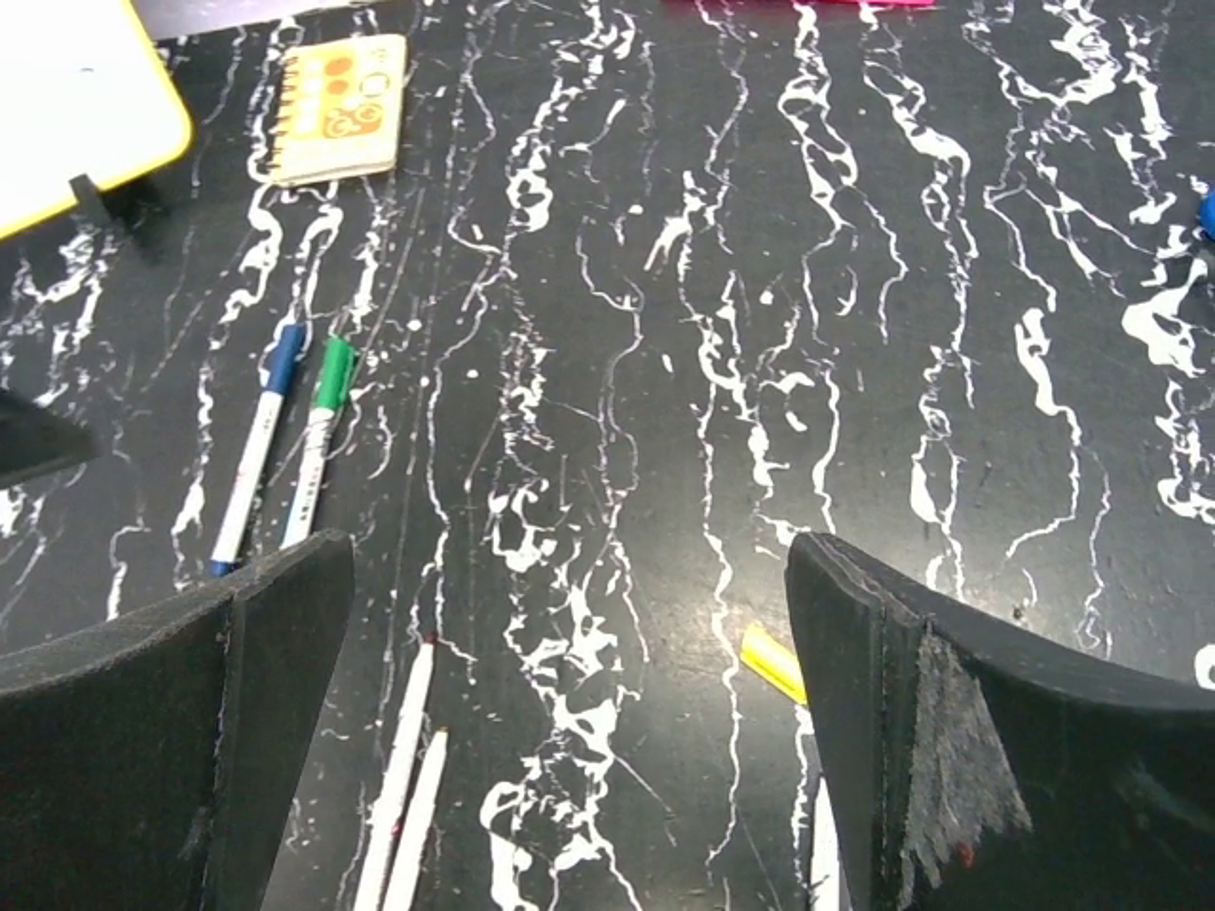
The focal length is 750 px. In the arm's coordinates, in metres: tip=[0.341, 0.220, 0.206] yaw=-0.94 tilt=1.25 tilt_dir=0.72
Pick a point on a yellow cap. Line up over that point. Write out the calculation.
Yellow cap: pixel (773, 657)
Going straight down, the gripper lands at: (686, 652)
Offset right in the picture ≈ 0.036 m
Offset up in the picture ≈ -0.004 m
Picture right, in the arm's axes = (cos(yaw), sin(yaw)) = (cos(-0.94), sin(-0.94)) = (0.590, -0.808)
Picture up, in the arm's axes = (-sin(yaw), cos(yaw)) = (0.808, 0.590)
Move = offset right × picture right + offset up × picture up = 0.036 × (0.590, -0.808) + (-0.004) × (0.808, 0.590) = (0.018, -0.031) m
Goal = tip + move = (0.341, 0.220) + (0.018, -0.031) = (0.359, 0.189) m
Distance to move = √(0.018² + (-0.031)²) = 0.036 m
Lined up to begin with (within 0.02 m)? 0.036 ≥ 0.02, so no
